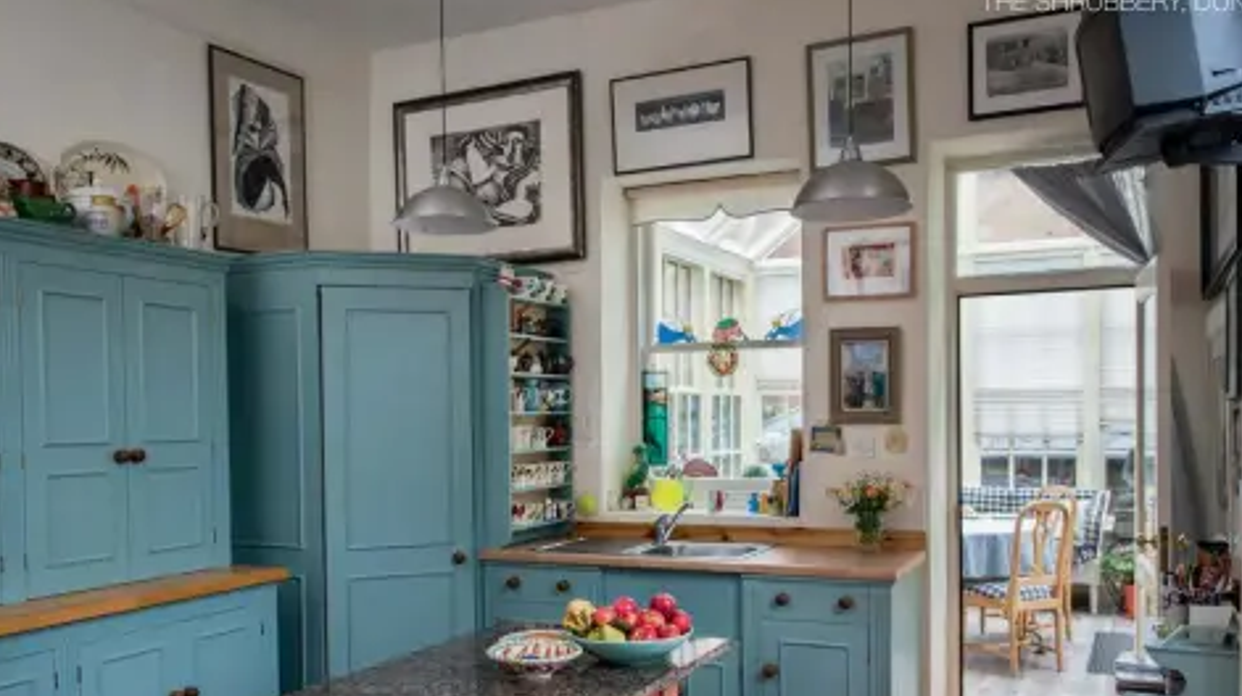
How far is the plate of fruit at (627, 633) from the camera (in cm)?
267.6
